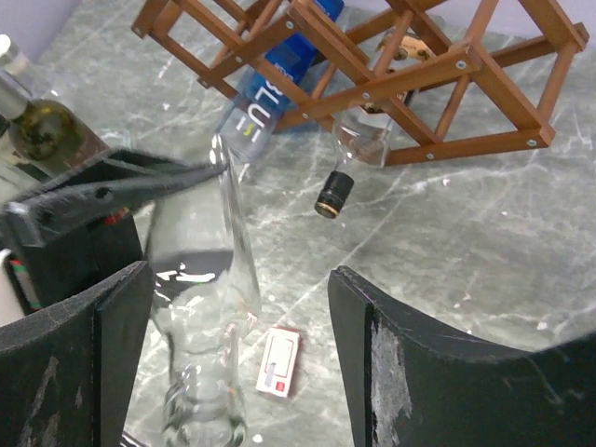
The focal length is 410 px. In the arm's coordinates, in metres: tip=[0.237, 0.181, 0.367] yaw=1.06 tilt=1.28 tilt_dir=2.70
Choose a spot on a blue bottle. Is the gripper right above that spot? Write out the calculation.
Blue bottle: pixel (253, 114)
Spot straight below the gripper: (318, 354)
Gap right in the image ~ -0.057 m
Gap up in the image ~ 0.278 m
Image right, in the arm's axes = (cos(yaw), sin(yaw)) = (cos(1.06), sin(1.06)) = (0.489, 0.872)
Image up, in the arm's axes = (-sin(yaw), cos(yaw)) = (-0.872, 0.489)
Move = gap right * image right + gap up * image up = -0.057 * (0.489, 0.872) + 0.278 * (-0.872, 0.489) = (-0.270, 0.086) m
New position = tip + move = (0.237, 0.181) + (-0.270, 0.086) = (-0.033, 0.267) m
Distance to move = sqrt((-0.270)**2 + 0.086**2) = 0.283 m
Lined up (within 0.02 m)? 0.283 >= 0.02, so no
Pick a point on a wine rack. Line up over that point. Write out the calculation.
Wine rack: pixel (465, 64)
Spot straight below the gripper: (318, 354)
Gap right in the image ~ 0.143 m
Gap up in the image ~ 0.195 m
Image right, in the arm's axes = (cos(yaw), sin(yaw)) = (cos(1.06), sin(1.06)) = (0.489, 0.872)
Image up, in the arm's axes = (-sin(yaw), cos(yaw)) = (-0.872, 0.489)
Move = gap right * image right + gap up * image up = 0.143 * (0.489, 0.872) + 0.195 * (-0.872, 0.489) = (-0.100, 0.220) m
New position = tip + move = (0.237, 0.181) + (-0.100, 0.220) = (0.137, 0.401) m
Distance to move = sqrt((-0.100)**2 + 0.220**2) = 0.242 m
Lined up already (within 0.02 m)? 0.242 >= 0.02, so no
